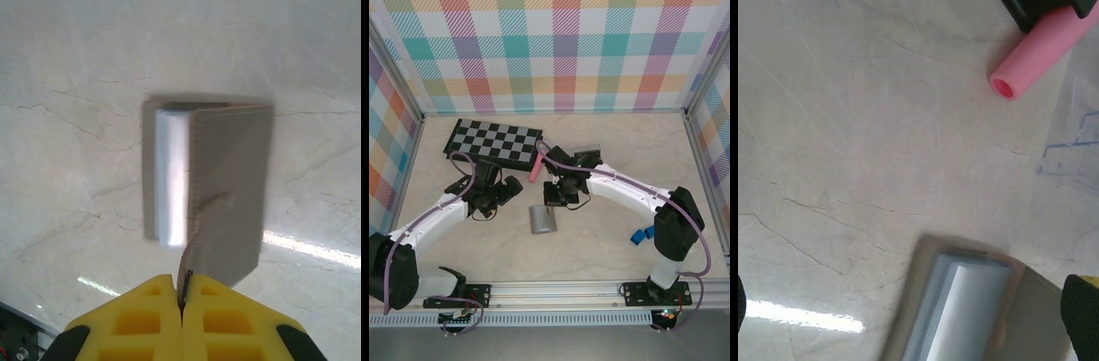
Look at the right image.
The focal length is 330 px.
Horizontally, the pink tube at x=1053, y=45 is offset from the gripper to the right.
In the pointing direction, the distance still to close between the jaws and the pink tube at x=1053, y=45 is 0.139 m.
